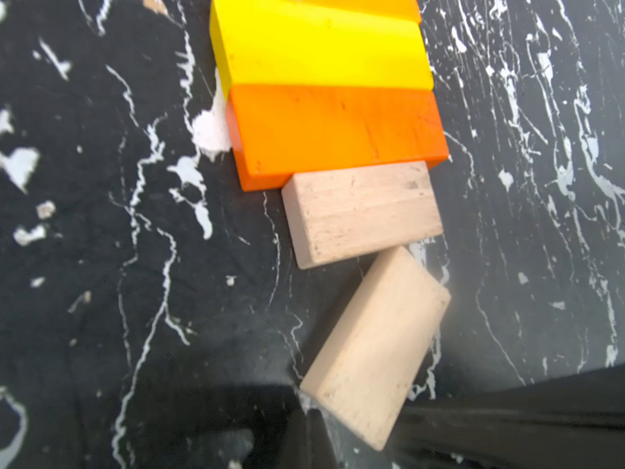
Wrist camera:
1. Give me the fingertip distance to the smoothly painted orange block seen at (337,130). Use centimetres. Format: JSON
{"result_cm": 9.3}
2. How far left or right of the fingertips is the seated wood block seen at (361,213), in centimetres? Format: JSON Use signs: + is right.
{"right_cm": 1.9}
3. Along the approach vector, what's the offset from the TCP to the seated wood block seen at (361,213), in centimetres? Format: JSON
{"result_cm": 3.7}
